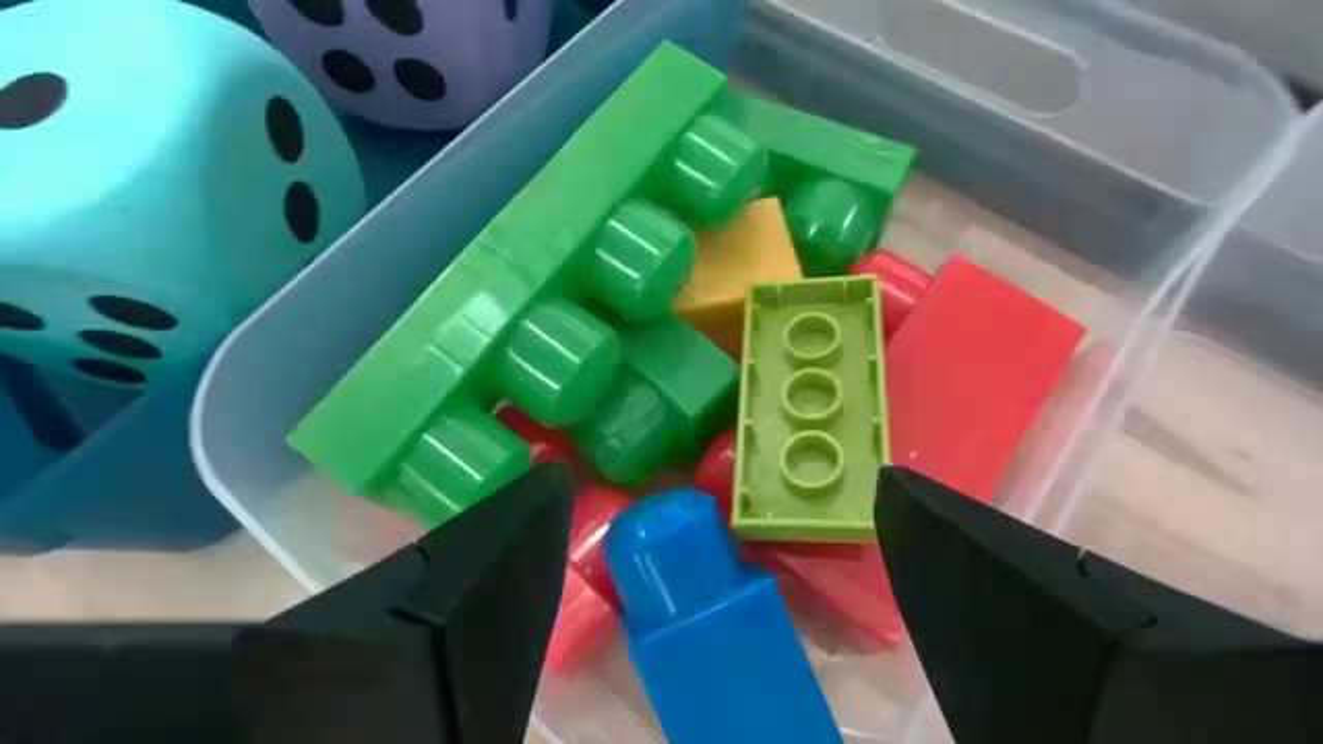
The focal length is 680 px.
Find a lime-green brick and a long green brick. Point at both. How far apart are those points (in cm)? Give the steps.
Lime-green brick: pixel (813, 410), depth ≈ 15.3 cm
Long green brick: pixel (550, 311), depth ≈ 14.9 cm
Offset in the image plane ≈ 6.3 cm
Depth offset = 15.3 − 14.9 = 0.4 cm
Distance = √(offset in the image plane² + depth offset²) = √(6.3² + 0.4²) = 6.3 cm
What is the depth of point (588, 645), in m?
0.155
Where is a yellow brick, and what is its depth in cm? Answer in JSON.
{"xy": [747, 269], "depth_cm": 17.9}
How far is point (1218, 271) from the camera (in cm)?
19.3
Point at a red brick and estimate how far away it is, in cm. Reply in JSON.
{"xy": [982, 339], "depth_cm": 16.7}
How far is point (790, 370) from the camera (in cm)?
15.9
